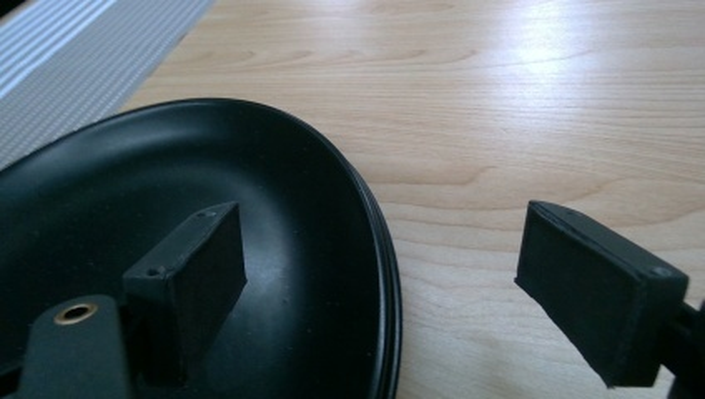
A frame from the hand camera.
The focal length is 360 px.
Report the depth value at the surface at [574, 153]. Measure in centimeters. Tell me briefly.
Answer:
Around 17.3 cm.
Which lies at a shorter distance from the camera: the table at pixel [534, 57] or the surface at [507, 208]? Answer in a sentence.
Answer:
The surface at [507, 208] is nearer the lens.
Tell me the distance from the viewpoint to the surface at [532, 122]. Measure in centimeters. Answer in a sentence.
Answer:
The depth is 18.9 cm.
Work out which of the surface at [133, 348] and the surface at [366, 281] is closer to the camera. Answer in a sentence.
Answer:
The surface at [133, 348] is nearer.
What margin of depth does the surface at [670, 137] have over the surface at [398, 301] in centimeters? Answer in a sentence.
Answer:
Depth difference is 5.4 cm.
